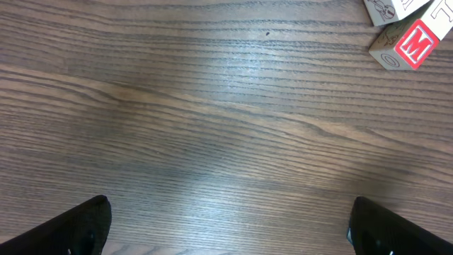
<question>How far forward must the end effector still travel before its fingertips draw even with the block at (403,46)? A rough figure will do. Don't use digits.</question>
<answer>One hundred twenty-eight millimetres.</answer>
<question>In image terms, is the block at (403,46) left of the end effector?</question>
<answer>No.</answer>
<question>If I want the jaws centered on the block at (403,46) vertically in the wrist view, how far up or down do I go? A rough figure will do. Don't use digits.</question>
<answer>Up: fifty millimetres.</answer>
